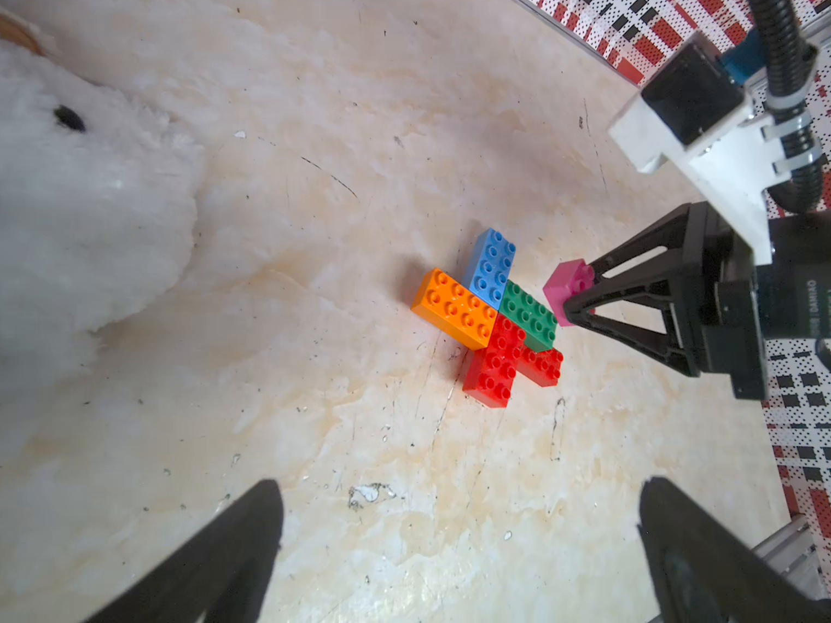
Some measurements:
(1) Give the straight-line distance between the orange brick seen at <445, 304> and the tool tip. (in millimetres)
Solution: About 182 millimeters.
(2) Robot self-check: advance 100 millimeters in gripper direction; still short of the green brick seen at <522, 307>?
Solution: Yep.
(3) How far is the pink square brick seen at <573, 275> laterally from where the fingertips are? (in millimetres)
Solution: Right 75 millimeters.
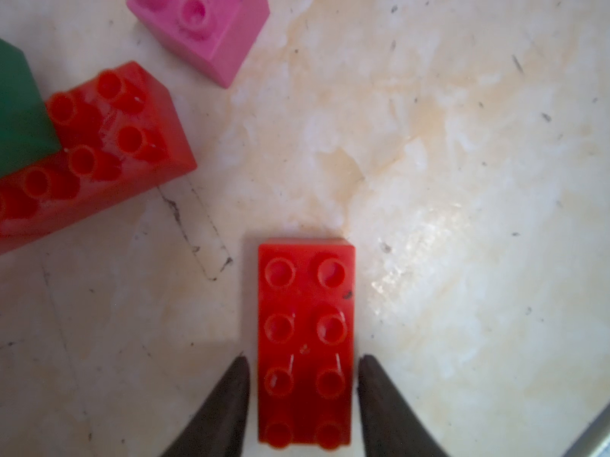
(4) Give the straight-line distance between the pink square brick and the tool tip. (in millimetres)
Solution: About 111 millimeters.
